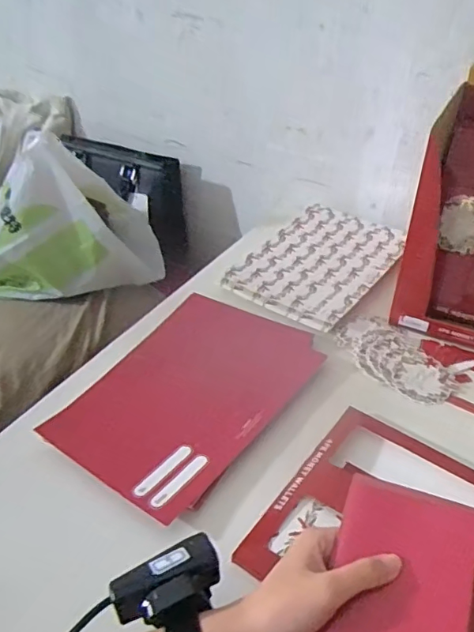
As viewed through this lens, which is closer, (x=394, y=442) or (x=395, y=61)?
(x=394, y=442)

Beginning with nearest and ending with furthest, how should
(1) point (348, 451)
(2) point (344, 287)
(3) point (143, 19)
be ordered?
(1) point (348, 451), (2) point (344, 287), (3) point (143, 19)

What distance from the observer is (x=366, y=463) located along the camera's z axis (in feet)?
1.53

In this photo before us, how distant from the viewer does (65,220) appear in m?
0.81

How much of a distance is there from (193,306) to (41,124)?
60.1cm

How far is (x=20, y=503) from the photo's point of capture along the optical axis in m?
0.48

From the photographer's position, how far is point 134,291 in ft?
2.99

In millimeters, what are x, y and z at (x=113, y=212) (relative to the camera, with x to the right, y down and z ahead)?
(-207, -176, 923)

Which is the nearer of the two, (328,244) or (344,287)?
(344,287)

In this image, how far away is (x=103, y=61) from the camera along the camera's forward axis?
1004mm

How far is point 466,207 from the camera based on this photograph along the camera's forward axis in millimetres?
626

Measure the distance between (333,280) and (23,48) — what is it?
2.447 ft

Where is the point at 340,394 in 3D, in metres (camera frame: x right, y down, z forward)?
(0.113, 0.085, 0.534)

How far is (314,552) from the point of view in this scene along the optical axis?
32.5cm

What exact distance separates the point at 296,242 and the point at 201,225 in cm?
29.3

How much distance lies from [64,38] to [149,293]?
49.7 cm

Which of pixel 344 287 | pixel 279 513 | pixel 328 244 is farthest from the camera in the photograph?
pixel 328 244

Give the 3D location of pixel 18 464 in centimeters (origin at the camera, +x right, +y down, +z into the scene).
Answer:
(-19.5, 13.6, 47.8)

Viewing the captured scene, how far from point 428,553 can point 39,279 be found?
29.26 inches

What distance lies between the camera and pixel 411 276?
57.9 cm

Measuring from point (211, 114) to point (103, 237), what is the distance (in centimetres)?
31.3

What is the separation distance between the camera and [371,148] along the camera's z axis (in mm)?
803

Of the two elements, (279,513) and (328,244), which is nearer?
(279,513)
